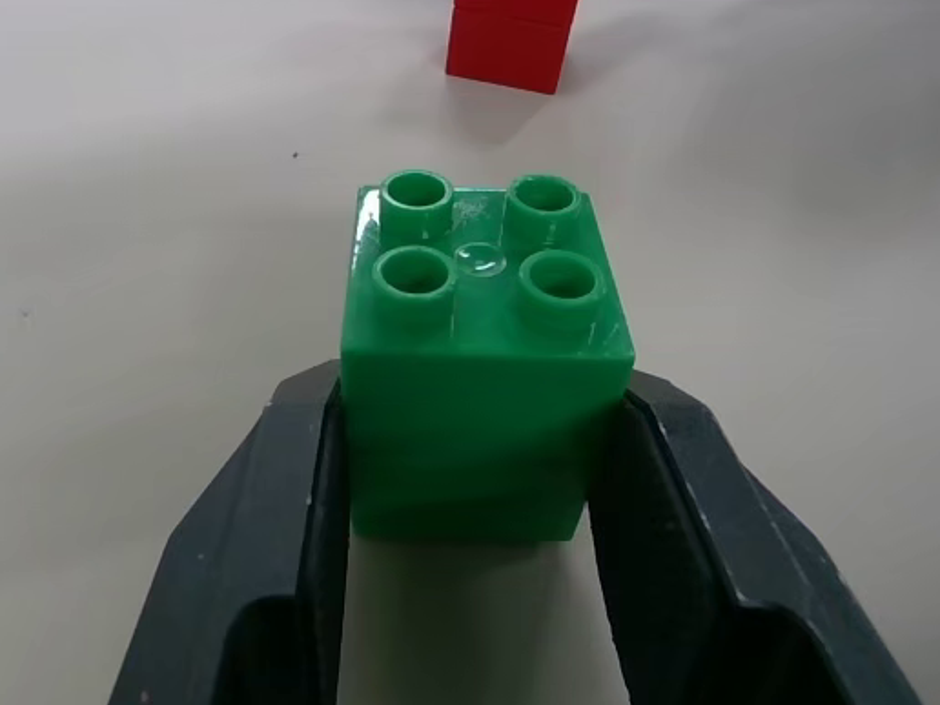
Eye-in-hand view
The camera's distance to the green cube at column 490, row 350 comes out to 7.7 centimeters.
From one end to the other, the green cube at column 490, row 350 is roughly 4.8 centimeters.
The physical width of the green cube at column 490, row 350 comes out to 3.1 centimeters.
